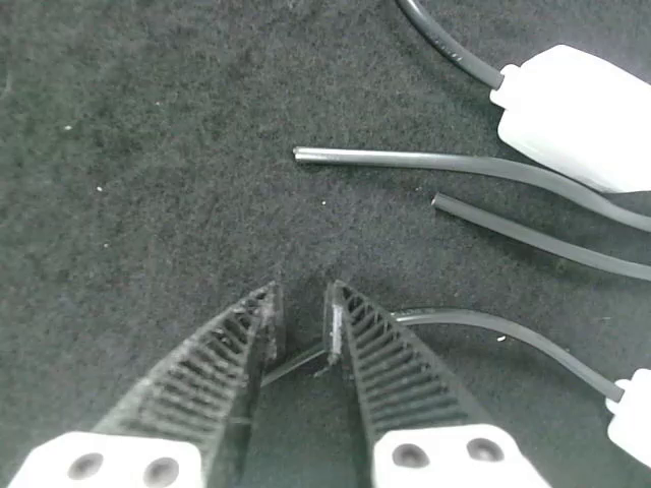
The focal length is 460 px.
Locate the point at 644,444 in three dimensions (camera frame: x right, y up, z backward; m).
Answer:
(0.107, -0.068, -0.151)

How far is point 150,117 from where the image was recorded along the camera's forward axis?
0.148 metres

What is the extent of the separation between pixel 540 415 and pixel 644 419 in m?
0.032

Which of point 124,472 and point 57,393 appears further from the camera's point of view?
point 57,393

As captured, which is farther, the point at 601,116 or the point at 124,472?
the point at 601,116

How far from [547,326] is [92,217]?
16.0 centimetres

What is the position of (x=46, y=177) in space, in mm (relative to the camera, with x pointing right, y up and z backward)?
(-85, 19, -144)

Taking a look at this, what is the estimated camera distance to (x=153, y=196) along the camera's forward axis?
0.149 m

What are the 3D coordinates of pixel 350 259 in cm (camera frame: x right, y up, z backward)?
(1.1, -0.8, -15.8)

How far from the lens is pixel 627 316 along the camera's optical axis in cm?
17.1

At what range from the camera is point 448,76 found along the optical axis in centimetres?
16.1

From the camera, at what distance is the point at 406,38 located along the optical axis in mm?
160

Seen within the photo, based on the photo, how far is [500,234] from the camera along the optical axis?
16.4 centimetres

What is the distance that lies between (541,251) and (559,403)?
5.5 cm

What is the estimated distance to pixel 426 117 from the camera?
16.0cm

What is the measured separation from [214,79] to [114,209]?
0.173 ft

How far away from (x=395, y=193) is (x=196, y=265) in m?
0.071

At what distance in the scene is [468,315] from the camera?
158 millimetres

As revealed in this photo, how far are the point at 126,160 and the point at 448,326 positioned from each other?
121 millimetres

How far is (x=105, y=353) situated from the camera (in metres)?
0.148
